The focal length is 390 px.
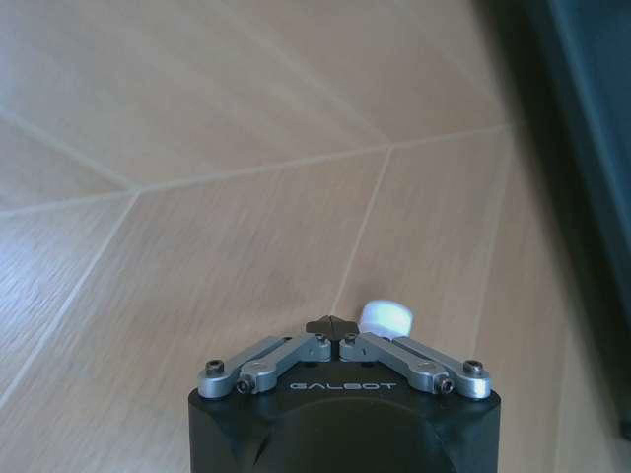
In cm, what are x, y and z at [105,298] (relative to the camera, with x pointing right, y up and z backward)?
(-10.9, -3.1, -20.6)

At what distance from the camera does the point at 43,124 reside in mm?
210

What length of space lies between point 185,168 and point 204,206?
2.7cm

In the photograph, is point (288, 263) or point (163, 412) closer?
point (163, 412)

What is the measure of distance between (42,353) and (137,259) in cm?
6.3

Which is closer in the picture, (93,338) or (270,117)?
(93,338)

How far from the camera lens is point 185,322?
22.0 cm

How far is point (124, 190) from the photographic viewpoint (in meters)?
0.221

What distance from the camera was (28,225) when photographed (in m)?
0.197

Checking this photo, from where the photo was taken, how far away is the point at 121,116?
230 mm

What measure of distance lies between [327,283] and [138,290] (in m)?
0.120

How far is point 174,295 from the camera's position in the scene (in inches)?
8.69

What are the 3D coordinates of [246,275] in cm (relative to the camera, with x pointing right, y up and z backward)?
(-4.0, -2.2, -24.3)

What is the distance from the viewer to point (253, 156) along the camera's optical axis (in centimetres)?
26.4

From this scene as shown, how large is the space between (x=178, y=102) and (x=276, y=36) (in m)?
0.098

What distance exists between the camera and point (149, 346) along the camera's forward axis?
209 millimetres

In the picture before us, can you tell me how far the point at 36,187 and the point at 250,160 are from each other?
0.123 meters

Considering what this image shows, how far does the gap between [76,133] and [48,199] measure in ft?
0.136

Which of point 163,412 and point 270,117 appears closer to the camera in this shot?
point 163,412

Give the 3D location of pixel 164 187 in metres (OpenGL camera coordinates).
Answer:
(-0.088, 0.032, -0.231)

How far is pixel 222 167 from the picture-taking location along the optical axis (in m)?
0.251
